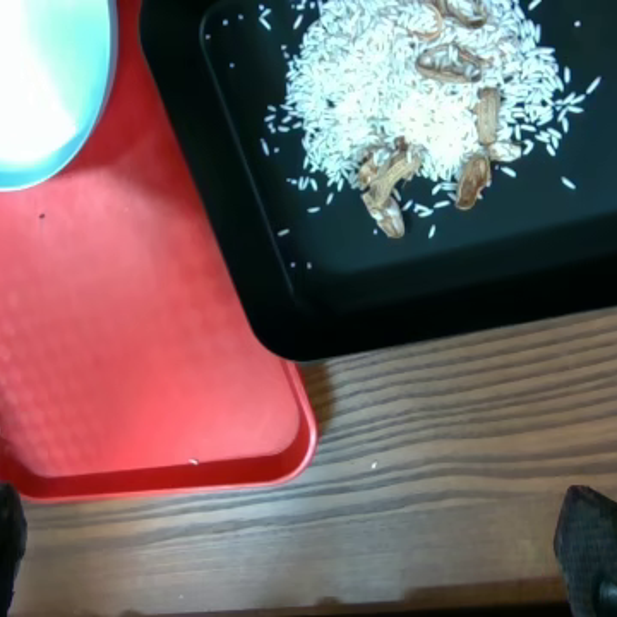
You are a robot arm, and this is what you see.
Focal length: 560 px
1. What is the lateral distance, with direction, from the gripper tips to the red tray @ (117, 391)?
Should be 12.1 centimetres left.
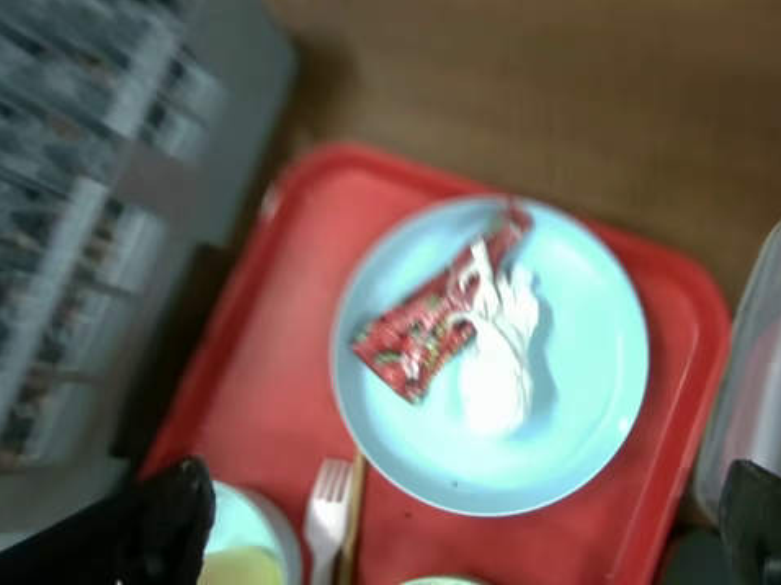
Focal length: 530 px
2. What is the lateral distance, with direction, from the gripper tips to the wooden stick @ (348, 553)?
Should be 7.1 centimetres left.
